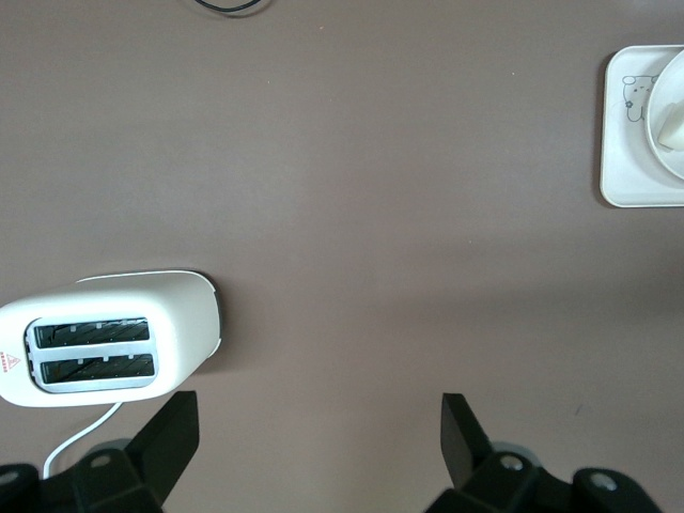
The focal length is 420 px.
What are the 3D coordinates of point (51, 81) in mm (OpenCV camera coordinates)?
(-414, -253, 579)

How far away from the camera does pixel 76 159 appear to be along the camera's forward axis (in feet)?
1.94

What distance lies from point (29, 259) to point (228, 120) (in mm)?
359

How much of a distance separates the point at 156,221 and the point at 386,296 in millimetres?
353

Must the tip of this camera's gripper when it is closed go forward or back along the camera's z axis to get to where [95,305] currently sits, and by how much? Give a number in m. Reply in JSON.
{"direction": "forward", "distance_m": 0.301}

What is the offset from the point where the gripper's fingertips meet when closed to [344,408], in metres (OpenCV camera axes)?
(0.009, 0.162, 0.465)

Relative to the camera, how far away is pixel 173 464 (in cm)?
13.2

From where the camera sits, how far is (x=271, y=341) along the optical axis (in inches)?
24.34

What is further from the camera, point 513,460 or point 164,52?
point 164,52

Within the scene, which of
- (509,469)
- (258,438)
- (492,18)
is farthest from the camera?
(258,438)

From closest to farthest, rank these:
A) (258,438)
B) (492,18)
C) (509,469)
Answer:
(509,469) < (492,18) < (258,438)

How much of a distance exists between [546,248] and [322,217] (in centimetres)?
33.2

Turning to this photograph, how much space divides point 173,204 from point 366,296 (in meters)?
0.31

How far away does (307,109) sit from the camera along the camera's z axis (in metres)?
0.58

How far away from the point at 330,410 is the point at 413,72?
51.0 cm

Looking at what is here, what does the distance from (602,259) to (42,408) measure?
0.87m

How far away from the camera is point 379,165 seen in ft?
1.95

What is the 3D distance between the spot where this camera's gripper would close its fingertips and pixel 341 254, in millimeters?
447

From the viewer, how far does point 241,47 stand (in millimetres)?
576

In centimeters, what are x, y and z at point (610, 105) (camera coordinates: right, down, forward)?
(37.5, -22.0, 58.0)

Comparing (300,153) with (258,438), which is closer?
(300,153)

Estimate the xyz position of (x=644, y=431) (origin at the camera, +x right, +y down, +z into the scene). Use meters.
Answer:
(0.463, 0.263, 0.635)

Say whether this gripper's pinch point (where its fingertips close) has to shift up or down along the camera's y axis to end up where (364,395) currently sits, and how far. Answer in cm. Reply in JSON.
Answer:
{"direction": "down", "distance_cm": 14.2}

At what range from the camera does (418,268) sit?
0.61 metres

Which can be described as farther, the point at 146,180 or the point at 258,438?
the point at 258,438

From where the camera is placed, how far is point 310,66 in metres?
0.58

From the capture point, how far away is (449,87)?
1.911 ft
